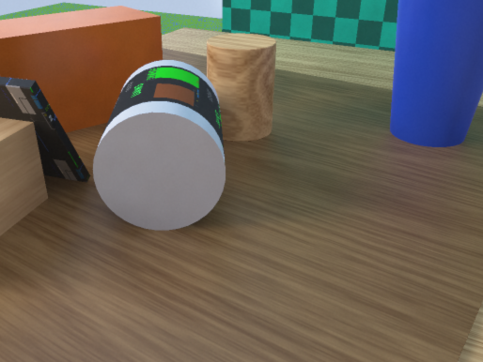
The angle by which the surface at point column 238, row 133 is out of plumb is 0 deg.
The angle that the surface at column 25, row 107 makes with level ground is 63 deg.
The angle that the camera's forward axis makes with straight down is 62 deg.
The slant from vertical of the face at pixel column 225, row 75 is 0 deg.
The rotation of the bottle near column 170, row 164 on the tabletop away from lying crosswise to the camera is 86 deg.
